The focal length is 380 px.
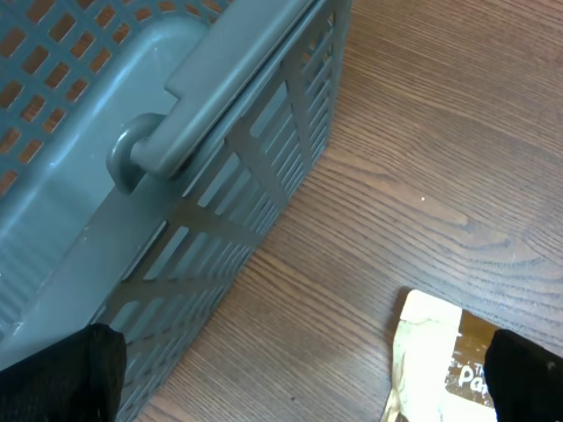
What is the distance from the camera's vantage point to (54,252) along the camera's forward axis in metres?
0.38

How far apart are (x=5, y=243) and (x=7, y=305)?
6.1cm

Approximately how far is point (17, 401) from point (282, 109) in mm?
142

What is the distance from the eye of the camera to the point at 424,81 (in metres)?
0.37

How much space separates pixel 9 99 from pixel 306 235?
277mm

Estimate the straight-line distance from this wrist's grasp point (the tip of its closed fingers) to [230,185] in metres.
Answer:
0.09

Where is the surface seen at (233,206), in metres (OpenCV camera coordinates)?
(-0.024, -0.002, 0.200)

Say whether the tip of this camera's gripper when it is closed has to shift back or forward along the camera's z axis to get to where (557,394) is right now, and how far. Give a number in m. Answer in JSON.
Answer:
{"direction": "back", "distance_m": 0.028}

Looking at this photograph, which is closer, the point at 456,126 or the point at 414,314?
the point at 414,314

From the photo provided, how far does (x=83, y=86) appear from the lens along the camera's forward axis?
38.4 centimetres

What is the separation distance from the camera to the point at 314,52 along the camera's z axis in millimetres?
170

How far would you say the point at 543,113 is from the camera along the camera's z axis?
0.34m

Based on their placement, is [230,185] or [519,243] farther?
[519,243]

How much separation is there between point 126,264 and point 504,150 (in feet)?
1.15

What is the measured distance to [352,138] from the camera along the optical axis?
1.220ft

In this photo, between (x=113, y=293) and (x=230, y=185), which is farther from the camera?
(x=230, y=185)

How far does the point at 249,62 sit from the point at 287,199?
0.23 m

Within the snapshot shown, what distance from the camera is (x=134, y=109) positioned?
0.40 metres

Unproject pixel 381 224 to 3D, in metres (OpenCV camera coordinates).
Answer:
(0.094, 0.012, 0.351)

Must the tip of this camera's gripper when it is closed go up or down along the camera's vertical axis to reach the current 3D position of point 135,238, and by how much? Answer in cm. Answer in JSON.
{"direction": "up", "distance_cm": 2.5}

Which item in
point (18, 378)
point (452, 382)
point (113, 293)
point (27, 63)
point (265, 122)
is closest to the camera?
point (18, 378)

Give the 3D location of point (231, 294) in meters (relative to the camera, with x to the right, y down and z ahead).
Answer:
(-0.046, 0.079, 0.362)

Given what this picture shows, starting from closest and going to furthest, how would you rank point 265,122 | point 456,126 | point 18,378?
point 18,378 < point 265,122 < point 456,126

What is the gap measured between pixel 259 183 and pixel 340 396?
21.8 centimetres

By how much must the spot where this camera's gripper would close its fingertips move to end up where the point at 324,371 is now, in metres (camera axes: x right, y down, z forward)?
(0.034, 0.108, 0.240)

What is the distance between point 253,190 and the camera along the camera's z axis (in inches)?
8.48

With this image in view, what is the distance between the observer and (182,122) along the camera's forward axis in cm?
11.1
